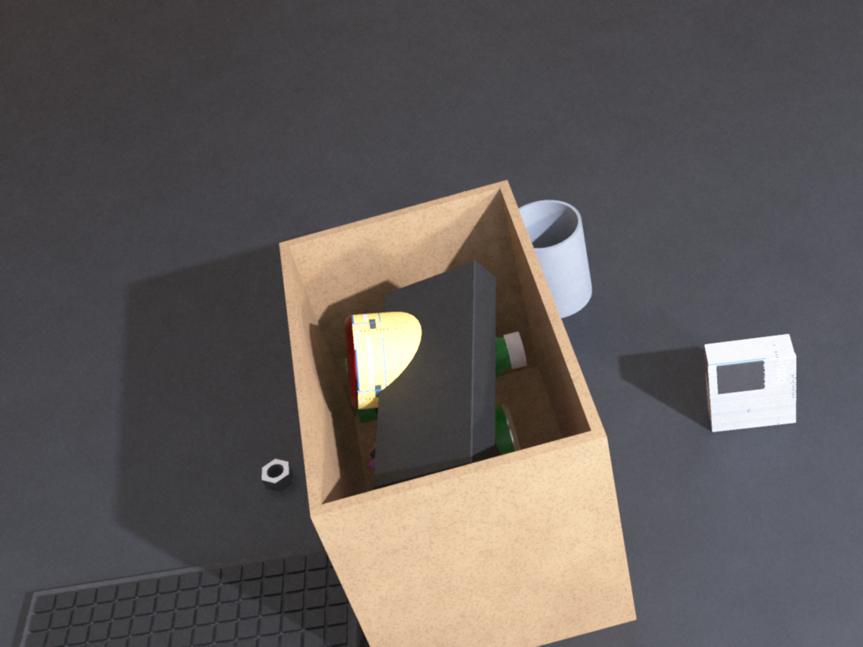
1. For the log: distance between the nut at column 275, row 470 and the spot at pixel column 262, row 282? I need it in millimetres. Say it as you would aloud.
two hundred eighty-eight millimetres
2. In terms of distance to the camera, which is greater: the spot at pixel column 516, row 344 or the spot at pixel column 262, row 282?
the spot at pixel column 262, row 282
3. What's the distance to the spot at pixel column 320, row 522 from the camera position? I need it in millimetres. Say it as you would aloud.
seven hundred fifty-six millimetres
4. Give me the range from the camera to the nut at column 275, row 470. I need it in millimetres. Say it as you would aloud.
one thousand eighty millimetres
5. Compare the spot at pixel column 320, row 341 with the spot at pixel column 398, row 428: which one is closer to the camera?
the spot at pixel column 398, row 428
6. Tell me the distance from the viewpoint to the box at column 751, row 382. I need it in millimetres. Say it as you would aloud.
nine hundred sixty-seven millimetres
